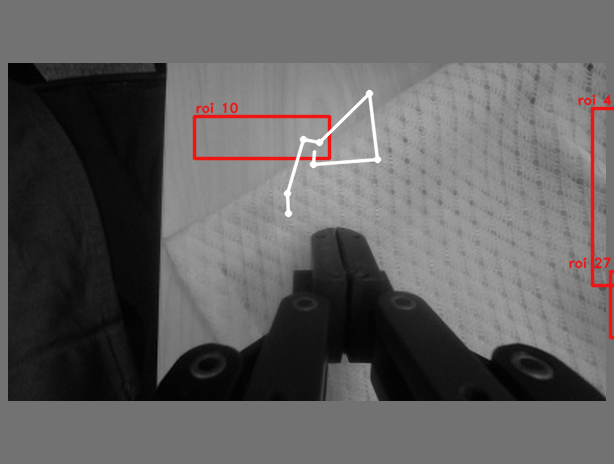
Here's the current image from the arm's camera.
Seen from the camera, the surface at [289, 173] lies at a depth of twelve centimetres.
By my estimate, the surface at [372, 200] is twelve centimetres from the camera.
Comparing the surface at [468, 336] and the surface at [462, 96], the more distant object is the surface at [462, 96].
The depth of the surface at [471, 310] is eleven centimetres.
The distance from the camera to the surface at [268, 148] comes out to twelve centimetres.
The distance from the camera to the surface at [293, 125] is thirteen centimetres.
